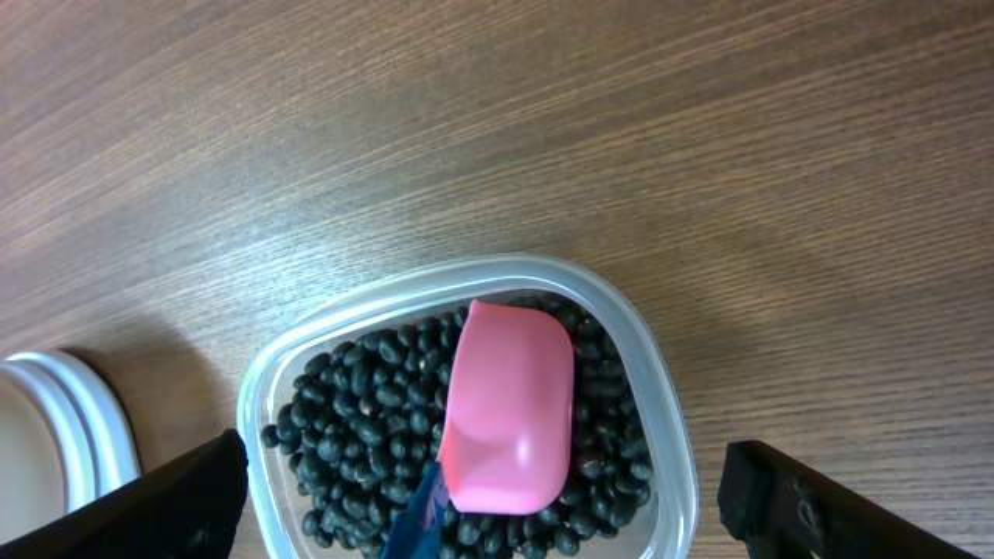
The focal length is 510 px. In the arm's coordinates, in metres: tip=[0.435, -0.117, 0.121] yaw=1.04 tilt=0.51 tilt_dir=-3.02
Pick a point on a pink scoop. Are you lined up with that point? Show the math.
Pink scoop: at (508, 416)
Where the gripper would land: (568, 375)
Error right in the picture ≈ -0.015 m
Error up in the picture ≈ -0.011 m
Picture right, in the arm's axes = (cos(yaw), sin(yaw)) = (cos(1.04), sin(1.04)) = (0.506, 0.862)
Picture up, in the arm's axes = (-sin(yaw), cos(yaw)) = (-0.862, 0.506)
Move = error right × picture right + error up × picture up = -0.015 × (0.506, 0.862) + (-0.011) × (-0.862, 0.506) = (0.002, -0.018) m
New position = tip + move = (0.435, -0.117) + (0.002, -0.018) = (0.437, -0.135) m
Length of the move = √(0.002² + (-0.018)²) = 0.018 m
Lined up (within 0.02 m)? 0.018 < 0.02, so yes
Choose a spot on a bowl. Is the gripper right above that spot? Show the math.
Bowl: at (392, 302)
Where the gripper would land: (568, 375)
Error right in the picture ≈ -0.061 m
Error up in the picture ≈ 0.023 m
Picture right, in the arm's axes = (cos(yaw), sin(yaw)) = (cos(1.04), sin(1.04)) = (0.506, 0.862)
Picture up, in the arm's axes = (-sin(yaw), cos(yaw)) = (-0.862, 0.506)
Move = error right × picture right + error up × picture up = -0.061 × (0.506, 0.862) + 0.023 × (-0.862, 0.506) = (-0.051, -0.041) m
New position = tip + move = (0.435, -0.117) + (-0.051, -0.041) = (0.384, -0.158) m
Length of the move = √((-0.051)² + (-0.041)²) = 0.065 m
Lined up (within 0.02 m)? 0.065 ≥ 0.02, so no
